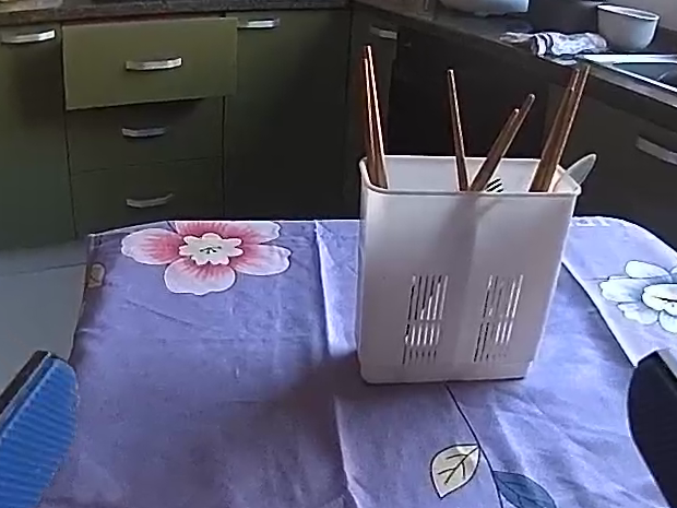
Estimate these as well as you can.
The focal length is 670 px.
If x were measured rightward from the left edge, which of the utensil holder located at 462,273 and the image centre would have the higher x, the object or the centre?
A) the centre
B) the object
B)
Cropping away the half of the image with the utensil holder located at 462,273, which half would be kept, right or left?
A) left
B) right
A)
